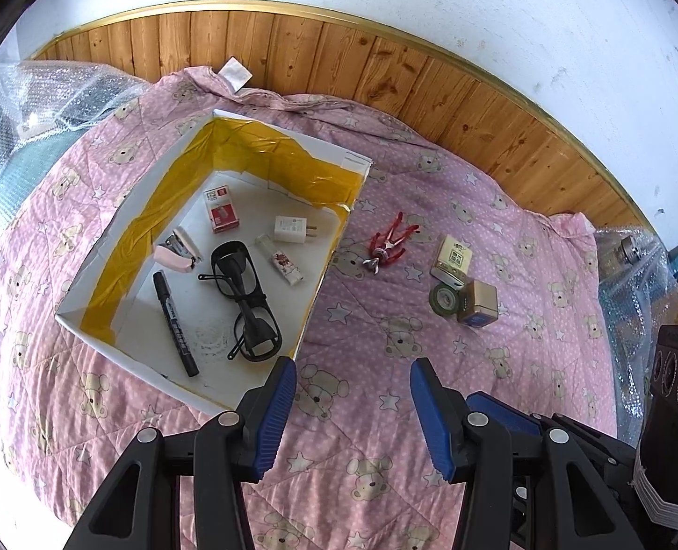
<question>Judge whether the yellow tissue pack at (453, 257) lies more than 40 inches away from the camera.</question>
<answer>Nope.</answer>
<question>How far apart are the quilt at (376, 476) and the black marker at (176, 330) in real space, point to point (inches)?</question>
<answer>11.2 inches.</answer>
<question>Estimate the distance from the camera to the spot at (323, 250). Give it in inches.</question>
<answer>15.2 inches.</answer>
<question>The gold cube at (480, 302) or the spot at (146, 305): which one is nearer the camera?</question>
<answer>The spot at (146, 305).</answer>
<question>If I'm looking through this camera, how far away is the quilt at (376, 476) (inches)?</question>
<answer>10.7 inches.</answer>
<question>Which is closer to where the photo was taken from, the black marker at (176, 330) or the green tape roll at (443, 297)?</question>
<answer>The black marker.</answer>
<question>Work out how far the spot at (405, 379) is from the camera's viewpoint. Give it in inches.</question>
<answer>13.3 inches.</answer>
